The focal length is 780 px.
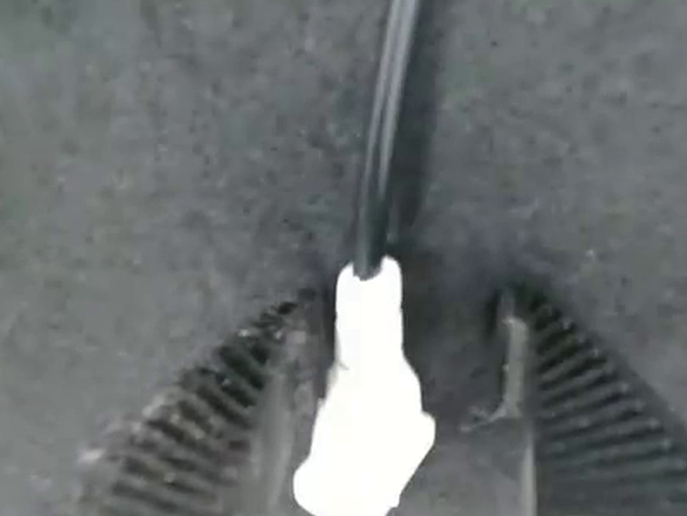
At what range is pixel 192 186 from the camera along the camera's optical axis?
109 millimetres

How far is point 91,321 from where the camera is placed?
0.128m

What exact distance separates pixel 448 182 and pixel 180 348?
5.4cm

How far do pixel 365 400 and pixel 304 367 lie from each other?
0.010 m

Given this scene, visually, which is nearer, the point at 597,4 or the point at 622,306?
the point at 597,4

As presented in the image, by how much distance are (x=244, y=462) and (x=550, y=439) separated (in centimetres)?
3.6

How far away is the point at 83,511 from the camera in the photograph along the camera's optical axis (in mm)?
87

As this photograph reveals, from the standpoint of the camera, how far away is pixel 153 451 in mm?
95

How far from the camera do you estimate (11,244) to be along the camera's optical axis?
12.1cm

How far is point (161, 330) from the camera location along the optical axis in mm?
128

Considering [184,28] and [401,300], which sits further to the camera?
[401,300]

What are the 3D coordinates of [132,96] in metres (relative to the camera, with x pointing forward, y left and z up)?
(0.102, 0.028, 0.021)

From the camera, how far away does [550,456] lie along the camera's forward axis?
90 mm

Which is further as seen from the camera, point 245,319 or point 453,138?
point 245,319

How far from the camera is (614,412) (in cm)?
9.5

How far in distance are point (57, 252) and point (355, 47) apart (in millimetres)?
58

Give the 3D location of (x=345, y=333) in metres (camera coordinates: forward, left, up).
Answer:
(0.115, 0.000, -0.011)

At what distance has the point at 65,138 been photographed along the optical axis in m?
0.107

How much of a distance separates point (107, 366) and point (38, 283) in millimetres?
19

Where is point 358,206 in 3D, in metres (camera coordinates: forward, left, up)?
(0.104, -0.002, 0.007)

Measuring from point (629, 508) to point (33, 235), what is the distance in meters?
0.090
